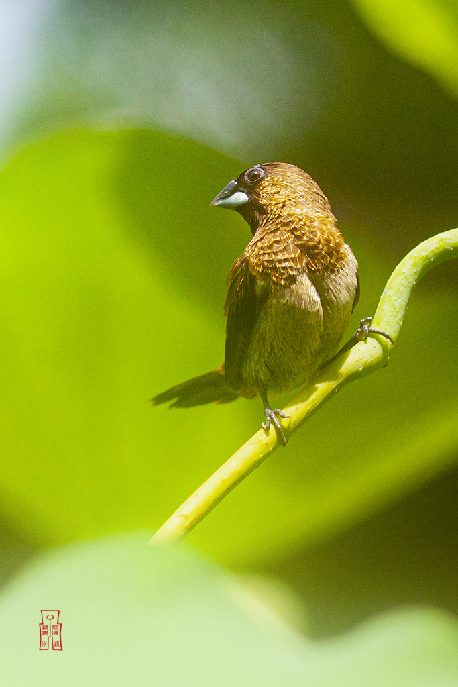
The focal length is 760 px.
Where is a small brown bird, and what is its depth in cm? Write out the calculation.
Position in the image: (278, 292)
Opposite edges: (263, 426), (305, 172)
Size in pixels = √((305 - 263)² + (426 - 172)²) = 257 px
Physical size ≈ 8.2 cm
Depth = focal length · physical size / size in pixels = 760 · 8.2 / 257 = 24.2 cm
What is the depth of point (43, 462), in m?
0.256
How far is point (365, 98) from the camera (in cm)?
25.9
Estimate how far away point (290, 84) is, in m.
0.258
